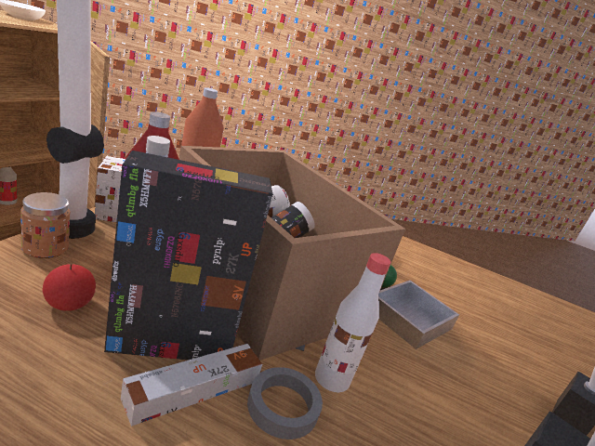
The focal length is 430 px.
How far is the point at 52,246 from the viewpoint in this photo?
762 mm

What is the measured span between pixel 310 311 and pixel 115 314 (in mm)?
298

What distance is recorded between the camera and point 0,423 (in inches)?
19.29

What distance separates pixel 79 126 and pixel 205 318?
43.5 cm

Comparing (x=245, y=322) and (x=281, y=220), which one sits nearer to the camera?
(x=245, y=322)

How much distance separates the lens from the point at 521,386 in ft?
2.64

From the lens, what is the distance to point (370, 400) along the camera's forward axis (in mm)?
673

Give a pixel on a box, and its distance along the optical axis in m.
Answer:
[188,383], 0.562 m

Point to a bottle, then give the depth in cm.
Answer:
(352, 328), 61.6 cm

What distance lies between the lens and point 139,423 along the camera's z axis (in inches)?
21.03

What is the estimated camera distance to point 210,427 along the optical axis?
0.56m

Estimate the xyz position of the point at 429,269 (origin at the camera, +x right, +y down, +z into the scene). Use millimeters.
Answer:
(355, 127, 1149)

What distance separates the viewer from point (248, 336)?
0.70 meters

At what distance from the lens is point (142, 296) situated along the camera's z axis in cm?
58.4

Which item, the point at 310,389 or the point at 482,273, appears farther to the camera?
the point at 482,273

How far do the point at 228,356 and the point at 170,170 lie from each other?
285mm

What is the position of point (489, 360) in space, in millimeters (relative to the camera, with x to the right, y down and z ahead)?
(383, 276, 850)

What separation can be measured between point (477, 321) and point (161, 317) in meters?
0.71

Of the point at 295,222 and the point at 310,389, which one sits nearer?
the point at 310,389
